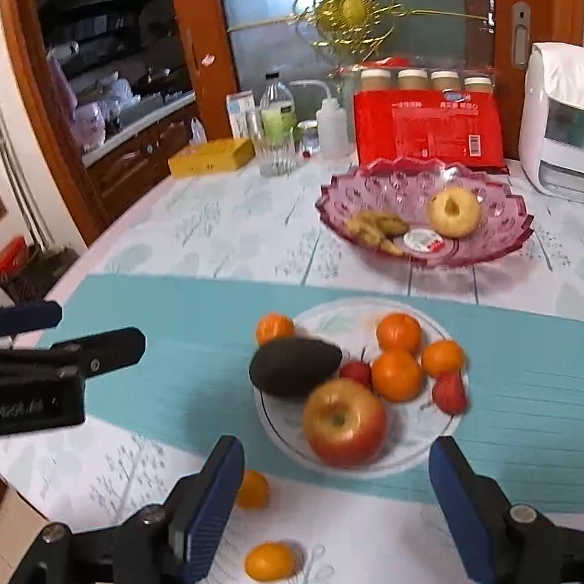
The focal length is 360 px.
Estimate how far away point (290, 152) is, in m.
0.634
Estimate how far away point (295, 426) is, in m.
0.317
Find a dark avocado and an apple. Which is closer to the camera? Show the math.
Dark avocado: at (287, 368), depth ~ 30.1 cm
Apple: at (342, 419), depth ~ 26.4 cm
Depths: 26.4 < 30.1
Closer: apple
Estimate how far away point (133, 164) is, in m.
1.357
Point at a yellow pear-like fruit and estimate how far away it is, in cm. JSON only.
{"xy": [454, 213], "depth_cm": 43.6}
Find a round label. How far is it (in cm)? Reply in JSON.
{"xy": [418, 239], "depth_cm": 46.9}
